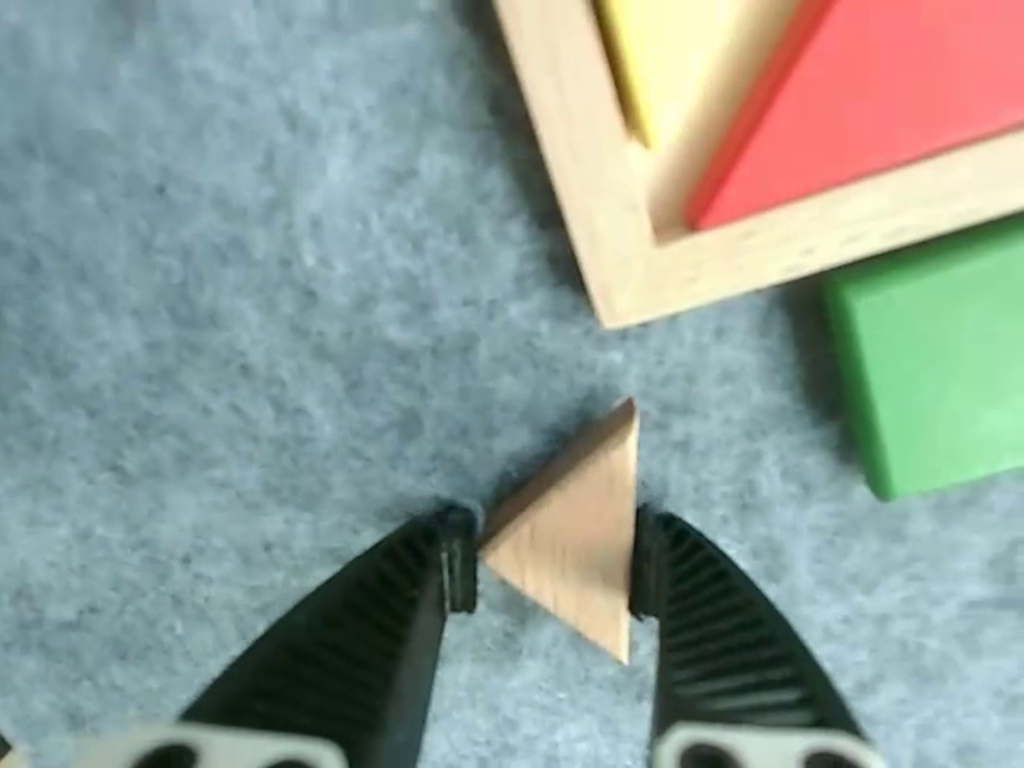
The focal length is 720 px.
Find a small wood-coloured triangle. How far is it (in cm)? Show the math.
Position in the image: (564, 530)
Edges: (486, 524), (635, 531)
Size in the image = sqrt((635 - 486)**2 + (531 - 524)**2) = 149 px
True size ~ 2.3 cm
Distance from the camera = focal length * true size / size in the image = 720 * 2.3 / 149 = 11.1 cm
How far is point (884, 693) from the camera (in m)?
0.12
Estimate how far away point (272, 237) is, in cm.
9.4
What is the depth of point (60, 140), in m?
0.09
